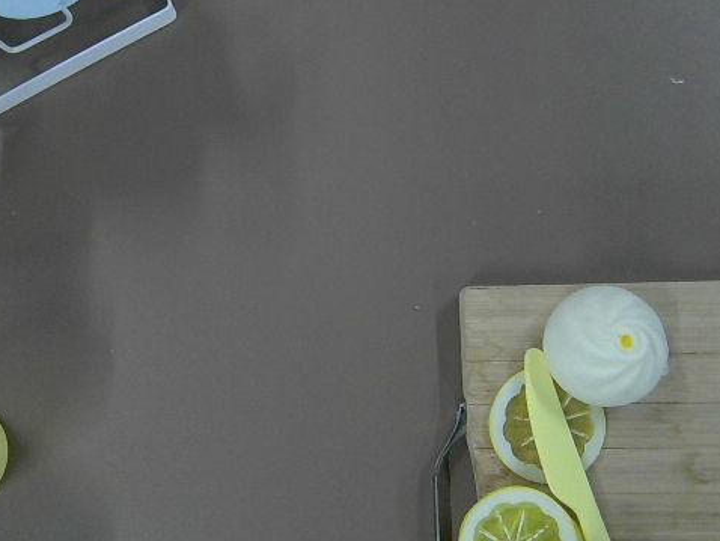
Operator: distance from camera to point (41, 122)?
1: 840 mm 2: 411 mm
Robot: 2
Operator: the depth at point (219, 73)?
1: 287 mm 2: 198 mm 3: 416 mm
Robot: 3
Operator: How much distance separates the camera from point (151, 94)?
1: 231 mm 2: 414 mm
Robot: 2
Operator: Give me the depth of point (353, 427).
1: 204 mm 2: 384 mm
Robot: 2
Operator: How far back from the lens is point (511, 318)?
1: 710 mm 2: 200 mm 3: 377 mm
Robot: 3
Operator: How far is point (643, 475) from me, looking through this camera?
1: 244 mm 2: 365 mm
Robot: 2
